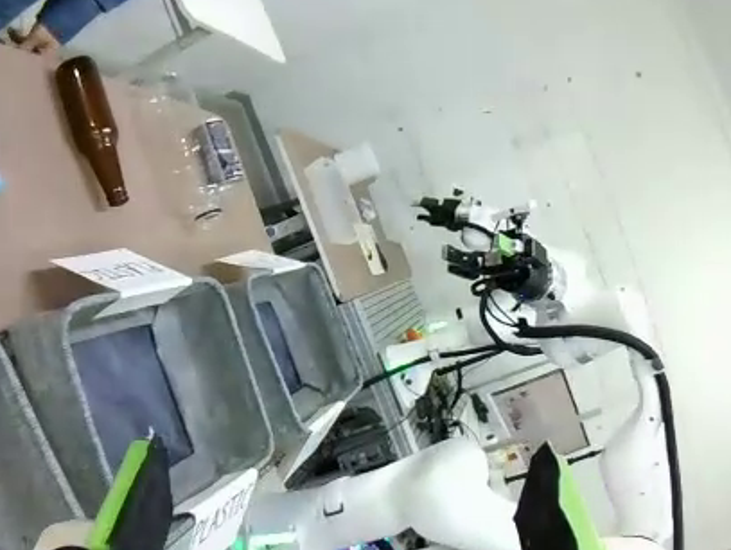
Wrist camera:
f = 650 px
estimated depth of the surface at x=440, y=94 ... 3204 millimeters
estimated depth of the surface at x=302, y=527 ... 913 millimeters
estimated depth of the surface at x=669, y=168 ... 2958 millimeters
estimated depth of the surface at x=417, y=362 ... 1946 millimeters
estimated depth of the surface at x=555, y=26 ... 3066 millimeters
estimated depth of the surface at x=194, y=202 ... 882 millimeters
